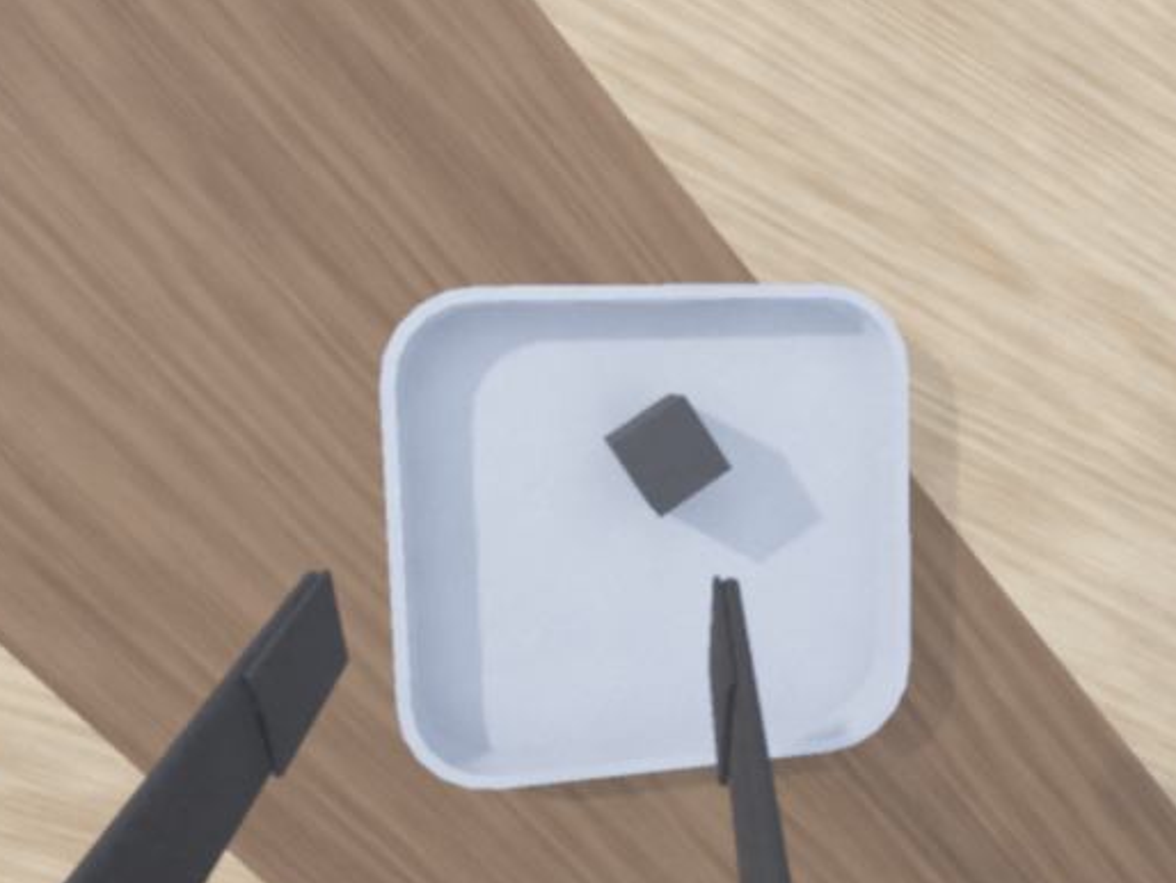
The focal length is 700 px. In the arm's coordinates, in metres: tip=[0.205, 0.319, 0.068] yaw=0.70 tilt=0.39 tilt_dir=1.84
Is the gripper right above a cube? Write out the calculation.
Cube: at (666, 454)
Spot straight below the gripper: (530, 514)
Gap right in the image ≈ 0.039 m
Gap up in the image ≈ 0.022 m
Image right, in the arm's axes = (cos(yaw), sin(yaw)) = (cos(0.70), sin(0.70)) = (0.765, 0.644)
Image up, in the arm's axes = (-sin(yaw), cos(yaw)) = (-0.644, 0.765)
Move = gap right × image right + gap up × image up = 0.039 × (0.765, 0.644) + 0.022 × (-0.644, 0.765) = (0.016, 0.042) m
Target = tip + move = (0.205, 0.319) + (0.016, 0.042) = (0.221, 0.361) m
Distance to move = √(0.016² + 0.042²) = 0.045 m
Lined up (within 0.02 m)? 0.045 ≥ 0.02, so no
